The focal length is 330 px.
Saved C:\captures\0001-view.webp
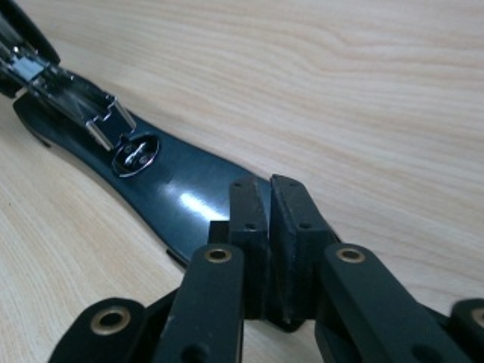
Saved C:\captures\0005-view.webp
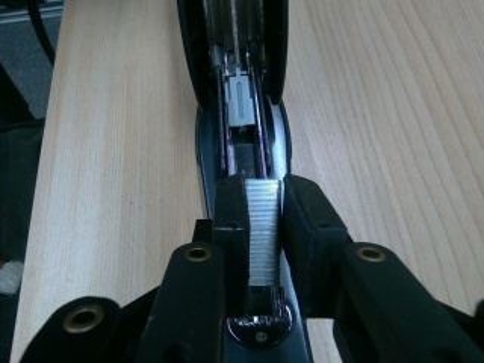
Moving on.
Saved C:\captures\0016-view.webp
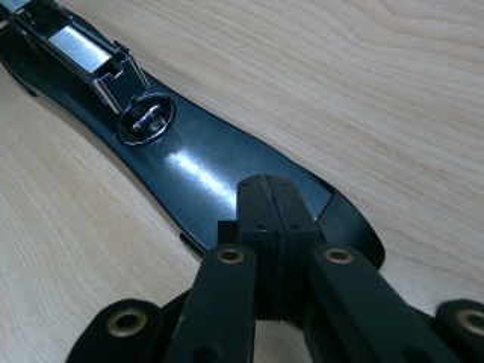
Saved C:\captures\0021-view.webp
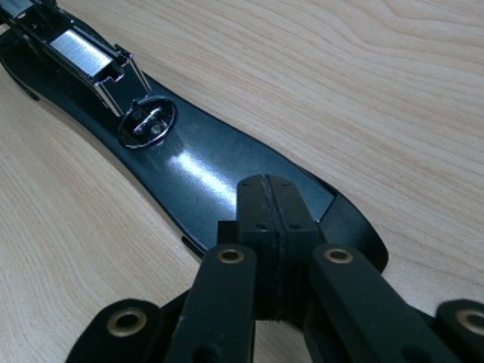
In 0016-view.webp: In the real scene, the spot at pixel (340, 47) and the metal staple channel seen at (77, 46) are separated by 123 millimetres, point to point.
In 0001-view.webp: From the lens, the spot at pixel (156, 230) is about 144 millimetres away.
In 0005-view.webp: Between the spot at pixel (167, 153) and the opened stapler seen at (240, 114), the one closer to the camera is the opened stapler seen at (240, 114).
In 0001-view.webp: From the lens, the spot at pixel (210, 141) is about 180 millimetres away.
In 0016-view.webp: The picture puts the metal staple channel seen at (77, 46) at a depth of 133 millimetres.
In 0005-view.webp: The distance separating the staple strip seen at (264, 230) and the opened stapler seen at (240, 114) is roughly 72 millimetres.
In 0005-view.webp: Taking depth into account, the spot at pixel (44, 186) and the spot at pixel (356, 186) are 178 millimetres apart.
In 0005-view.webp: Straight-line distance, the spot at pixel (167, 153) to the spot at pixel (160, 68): 66 millimetres.
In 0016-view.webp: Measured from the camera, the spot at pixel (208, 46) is 183 millimetres away.
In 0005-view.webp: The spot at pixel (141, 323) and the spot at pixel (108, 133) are 163 millimetres apart.
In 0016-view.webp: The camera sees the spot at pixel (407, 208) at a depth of 124 millimetres.
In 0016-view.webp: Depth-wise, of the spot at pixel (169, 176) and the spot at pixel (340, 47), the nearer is the spot at pixel (169, 176).
